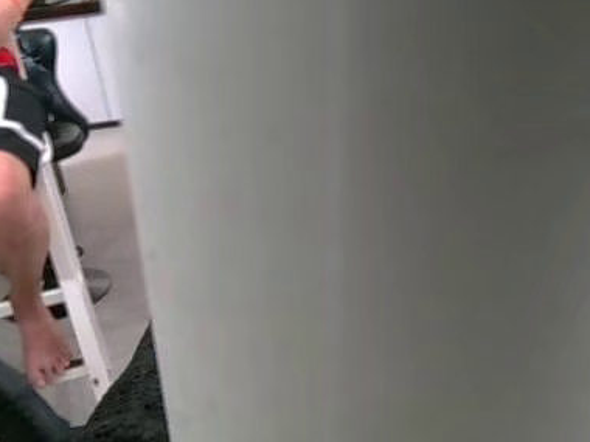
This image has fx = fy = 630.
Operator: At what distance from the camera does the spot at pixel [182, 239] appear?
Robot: The camera is 59 mm from the spot at pixel [182, 239].
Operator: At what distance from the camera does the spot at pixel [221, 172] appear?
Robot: The camera is 55 mm from the spot at pixel [221, 172].
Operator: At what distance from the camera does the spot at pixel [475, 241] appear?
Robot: The camera is 52 mm from the spot at pixel [475, 241].
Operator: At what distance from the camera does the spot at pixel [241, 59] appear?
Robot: The camera is 52 mm from the spot at pixel [241, 59].
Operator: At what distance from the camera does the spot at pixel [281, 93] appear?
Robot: The camera is 52 mm from the spot at pixel [281, 93].
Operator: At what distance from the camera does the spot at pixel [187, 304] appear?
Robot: The camera is 61 mm from the spot at pixel [187, 304].
